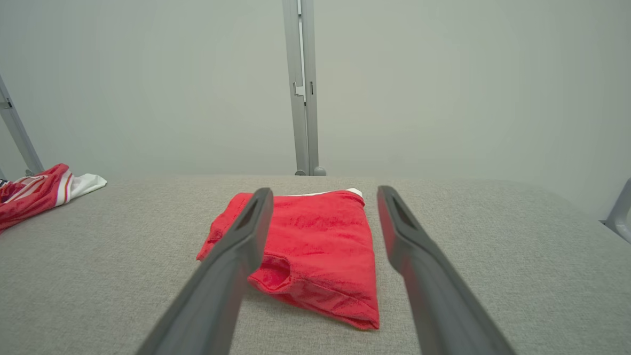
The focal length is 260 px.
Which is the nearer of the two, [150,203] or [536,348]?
[536,348]

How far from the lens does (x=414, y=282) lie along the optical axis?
73 millimetres

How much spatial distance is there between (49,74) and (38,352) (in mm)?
976

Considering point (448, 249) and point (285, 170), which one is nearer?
point (448, 249)

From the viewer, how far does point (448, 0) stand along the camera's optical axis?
2.010 feet

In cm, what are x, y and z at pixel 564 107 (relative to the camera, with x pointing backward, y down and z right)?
(-67.4, -18.6, 66.1)

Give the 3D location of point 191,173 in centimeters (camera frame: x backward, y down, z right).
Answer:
(-90.0, -1.2, -42.1)

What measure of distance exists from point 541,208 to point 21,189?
0.842 m

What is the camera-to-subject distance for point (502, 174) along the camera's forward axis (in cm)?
77.8

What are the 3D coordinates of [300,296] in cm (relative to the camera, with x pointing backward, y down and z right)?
(-22.5, 10.1, -1.3)

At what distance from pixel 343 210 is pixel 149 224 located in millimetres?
273

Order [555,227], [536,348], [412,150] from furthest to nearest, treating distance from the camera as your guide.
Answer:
[412,150]
[555,227]
[536,348]

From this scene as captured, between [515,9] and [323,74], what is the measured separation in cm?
48.4

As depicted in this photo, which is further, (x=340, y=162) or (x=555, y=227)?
(x=340, y=162)

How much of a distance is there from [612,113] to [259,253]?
1010mm

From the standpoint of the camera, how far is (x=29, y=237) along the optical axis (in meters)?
0.356

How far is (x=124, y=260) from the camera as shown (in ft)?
1.007

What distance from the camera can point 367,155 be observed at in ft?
2.657

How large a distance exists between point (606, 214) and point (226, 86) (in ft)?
4.031

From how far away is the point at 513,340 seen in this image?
213 millimetres

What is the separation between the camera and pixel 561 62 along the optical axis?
2.068 ft

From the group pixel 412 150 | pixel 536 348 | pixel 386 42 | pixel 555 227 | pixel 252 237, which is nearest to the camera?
pixel 252 237

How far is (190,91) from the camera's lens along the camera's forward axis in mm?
779
